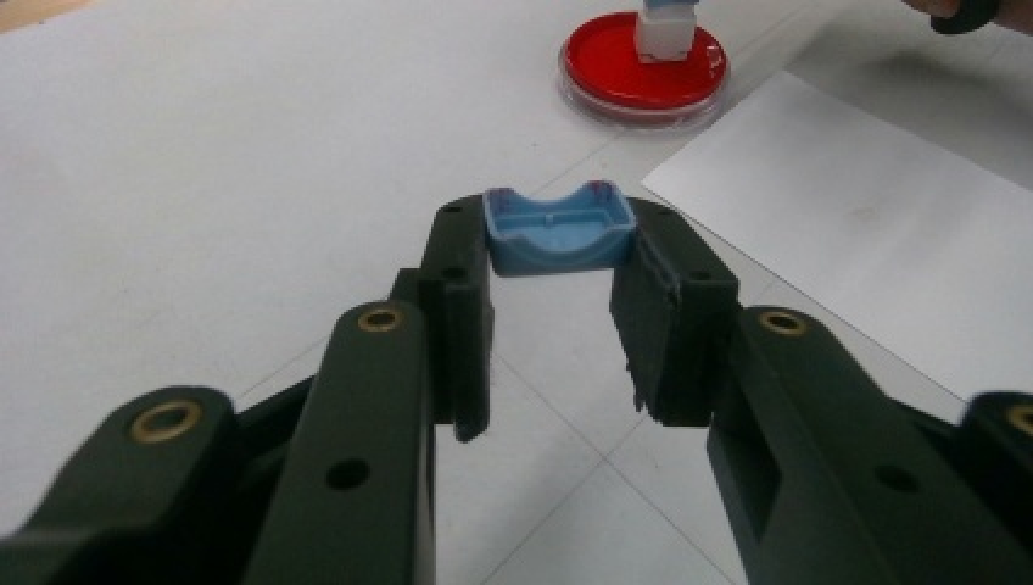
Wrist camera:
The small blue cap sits 3 in from the camera.
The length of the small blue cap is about 1 in.
